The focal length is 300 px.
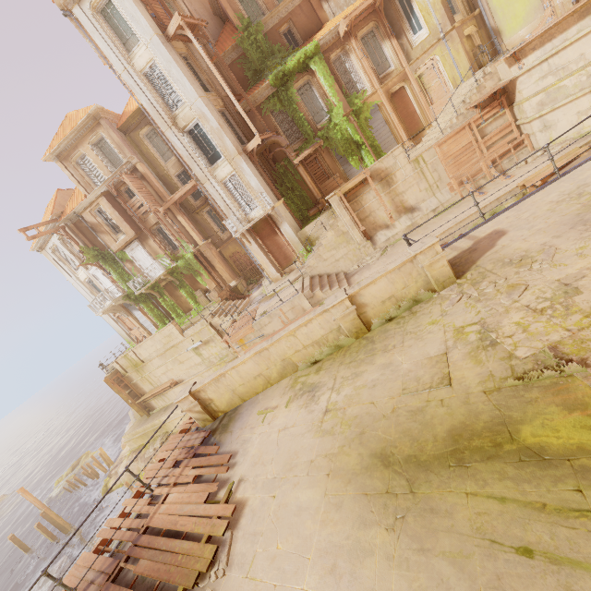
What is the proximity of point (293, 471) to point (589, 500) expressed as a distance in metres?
3.91

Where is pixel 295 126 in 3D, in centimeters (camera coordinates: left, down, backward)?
(3, -1209, -2108)

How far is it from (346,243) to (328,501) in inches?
617

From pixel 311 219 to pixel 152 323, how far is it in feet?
59.1

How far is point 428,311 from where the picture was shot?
21.8 ft

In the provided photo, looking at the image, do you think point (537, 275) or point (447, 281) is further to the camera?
point (447, 281)

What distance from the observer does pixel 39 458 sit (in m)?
61.6

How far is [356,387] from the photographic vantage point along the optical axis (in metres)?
6.03

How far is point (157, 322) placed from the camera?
27.9 m

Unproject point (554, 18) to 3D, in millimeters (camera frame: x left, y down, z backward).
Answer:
(-13874, -14864, -15828)

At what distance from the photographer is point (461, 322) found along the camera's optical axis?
18.7 feet

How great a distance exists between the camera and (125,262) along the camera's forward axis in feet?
87.1

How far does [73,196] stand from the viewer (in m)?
25.1

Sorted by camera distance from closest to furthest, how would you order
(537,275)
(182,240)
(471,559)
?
(471,559) < (537,275) < (182,240)

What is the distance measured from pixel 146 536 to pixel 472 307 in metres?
8.05

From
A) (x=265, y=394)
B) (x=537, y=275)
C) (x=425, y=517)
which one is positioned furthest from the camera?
(x=265, y=394)

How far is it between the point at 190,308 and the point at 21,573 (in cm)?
2639

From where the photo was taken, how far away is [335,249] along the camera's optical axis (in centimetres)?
1861

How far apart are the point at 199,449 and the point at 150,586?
9.19 ft

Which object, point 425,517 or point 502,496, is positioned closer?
point 502,496

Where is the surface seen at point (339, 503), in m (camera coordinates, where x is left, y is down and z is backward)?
(-0.62, 2.96, -4.20)

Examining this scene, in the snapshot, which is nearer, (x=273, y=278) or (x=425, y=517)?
(x=425, y=517)

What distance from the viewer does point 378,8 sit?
18750mm
